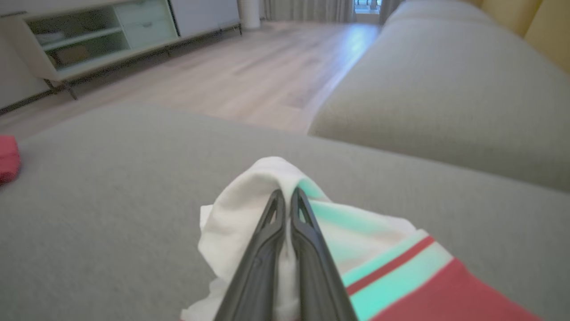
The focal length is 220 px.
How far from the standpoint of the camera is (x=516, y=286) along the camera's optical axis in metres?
0.13

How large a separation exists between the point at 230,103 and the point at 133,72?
1162 mm

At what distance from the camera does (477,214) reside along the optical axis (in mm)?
182

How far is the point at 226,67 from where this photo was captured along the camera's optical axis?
5.648ft

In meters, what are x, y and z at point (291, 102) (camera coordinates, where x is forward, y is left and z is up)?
(1.213, -0.033, 0.420)

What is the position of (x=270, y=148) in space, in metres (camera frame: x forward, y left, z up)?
(0.272, 0.018, 0.037)

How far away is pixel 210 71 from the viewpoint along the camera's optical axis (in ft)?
5.49

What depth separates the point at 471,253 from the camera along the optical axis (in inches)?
6.04

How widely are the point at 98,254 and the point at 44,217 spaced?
0.308 feet

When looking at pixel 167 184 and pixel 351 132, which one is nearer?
pixel 167 184

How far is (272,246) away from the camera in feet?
0.24

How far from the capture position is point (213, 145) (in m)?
0.28

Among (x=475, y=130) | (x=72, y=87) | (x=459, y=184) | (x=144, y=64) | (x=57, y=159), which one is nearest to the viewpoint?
(x=459, y=184)

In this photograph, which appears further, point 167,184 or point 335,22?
point 335,22

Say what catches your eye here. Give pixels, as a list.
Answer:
- garment [369,249]

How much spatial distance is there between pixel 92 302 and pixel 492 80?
26.88 inches

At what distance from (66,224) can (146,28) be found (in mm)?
2103

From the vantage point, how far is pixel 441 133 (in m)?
0.35
